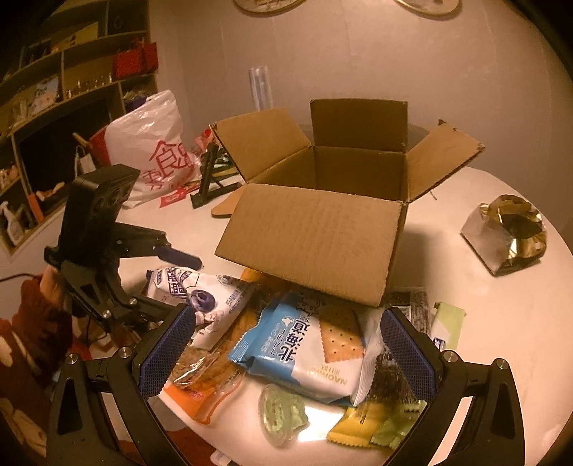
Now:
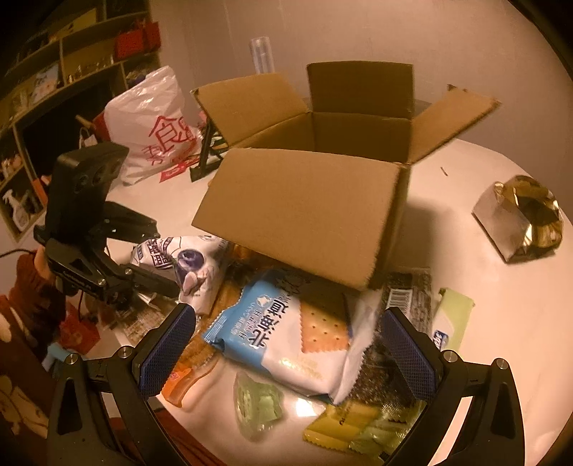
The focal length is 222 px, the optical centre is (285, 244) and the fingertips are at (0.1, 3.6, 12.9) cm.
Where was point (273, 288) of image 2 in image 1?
[295, 310]
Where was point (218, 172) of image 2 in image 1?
[234, 204]
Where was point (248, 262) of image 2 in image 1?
[261, 289]
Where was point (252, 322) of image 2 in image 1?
[280, 340]
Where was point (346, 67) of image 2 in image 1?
[346, 104]
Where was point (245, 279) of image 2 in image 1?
[262, 304]
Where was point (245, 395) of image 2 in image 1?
[276, 406]
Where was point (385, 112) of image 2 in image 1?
[382, 147]
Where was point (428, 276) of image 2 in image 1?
[424, 293]
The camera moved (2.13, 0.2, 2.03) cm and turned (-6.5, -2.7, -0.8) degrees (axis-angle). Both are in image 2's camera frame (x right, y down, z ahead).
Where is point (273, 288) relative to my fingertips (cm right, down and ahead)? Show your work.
In image 1: (295, 310)
Lens distortion: small
Corrected for the turn = (295, 310) rotated by (6.5, 2.7, 0.8) degrees = (304, 284)
Disparity in x = 304 - 273 = 31 px
Pixels from centre = 304 - 285 = 19 px
Depth = (focal length * move right - pixels from centre * move ahead) / disparity = (222 * 2.13 - 19 * 2.03) / 31 = (472.86 - 38.57) / 31 = 434.29 / 31 = 14.0 cm
Right of the camera = (x - centre x) * depth / focal length = (273 - 285) * 14.0 / 222 = -0.8 cm
Down from the camera = (y - centre y) * depth / focal length = (288 - 244) * 14.0 / 222 = 2.8 cm
Offset = (right, down, depth) - fingertips = (-0.8, 2.8, 14.0) - (0.1, 3.6, 12.9) = (-0.9, -0.8, 1.1) cm
If I closed now, would that point be between the fingertips? maybe
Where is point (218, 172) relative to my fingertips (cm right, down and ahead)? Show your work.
In image 1: (234, 204)
Lens distortion: too large to triangulate
Depth by eye ~ 15.9 cm
Right of the camera ~ -5.2 cm
Down from the camera ~ -5.6 cm
Offset = (right, down, depth) - fingertips = (-5.2, -5.6, 15.9) - (0.1, 3.6, 12.9) = (-5.3, -9.2, 3.0) cm
If I closed now, would that point be between the fingertips? no
